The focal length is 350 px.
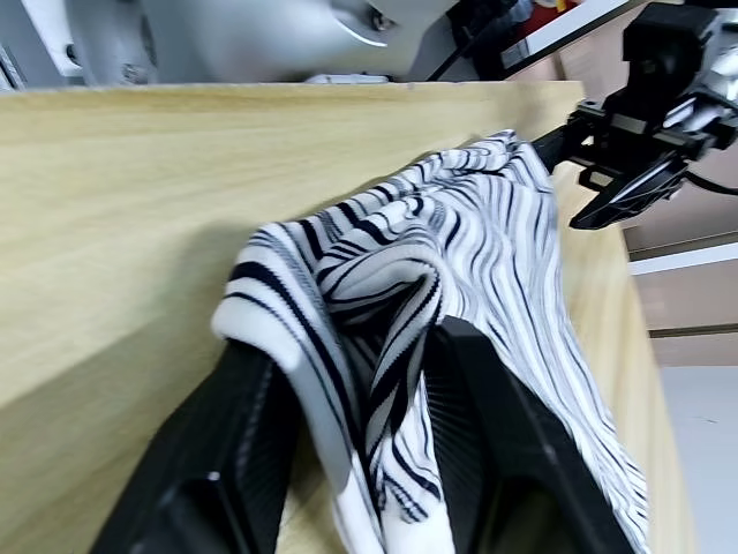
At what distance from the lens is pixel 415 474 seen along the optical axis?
0.295 ft

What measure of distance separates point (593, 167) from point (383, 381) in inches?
10.30

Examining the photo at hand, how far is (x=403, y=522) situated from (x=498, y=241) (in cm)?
12.8

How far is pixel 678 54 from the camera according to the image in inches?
7.39

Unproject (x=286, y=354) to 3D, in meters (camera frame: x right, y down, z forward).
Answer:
(-0.016, 0.012, 0.070)

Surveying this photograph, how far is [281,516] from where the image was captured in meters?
0.07

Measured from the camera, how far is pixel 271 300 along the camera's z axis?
72mm

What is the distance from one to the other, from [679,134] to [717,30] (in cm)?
5.4

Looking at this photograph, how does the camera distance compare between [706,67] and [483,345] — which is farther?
[706,67]

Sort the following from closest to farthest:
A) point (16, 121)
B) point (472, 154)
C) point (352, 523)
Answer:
point (16, 121) → point (352, 523) → point (472, 154)

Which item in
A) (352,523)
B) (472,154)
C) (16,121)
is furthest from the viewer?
(472,154)

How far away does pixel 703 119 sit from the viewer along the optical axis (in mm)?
209

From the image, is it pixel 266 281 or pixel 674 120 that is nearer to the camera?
pixel 266 281

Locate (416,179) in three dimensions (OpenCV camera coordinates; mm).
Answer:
(20, -48, 142)

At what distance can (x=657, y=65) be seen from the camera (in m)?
0.20

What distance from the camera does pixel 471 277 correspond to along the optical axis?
0.486ft

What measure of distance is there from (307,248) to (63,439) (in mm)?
58

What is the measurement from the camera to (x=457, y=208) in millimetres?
150

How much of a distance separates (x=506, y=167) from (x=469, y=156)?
3.5 centimetres

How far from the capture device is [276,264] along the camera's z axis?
0.247 ft

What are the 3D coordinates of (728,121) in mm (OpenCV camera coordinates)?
(222, -108, 209)

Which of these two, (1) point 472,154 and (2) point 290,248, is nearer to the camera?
(2) point 290,248
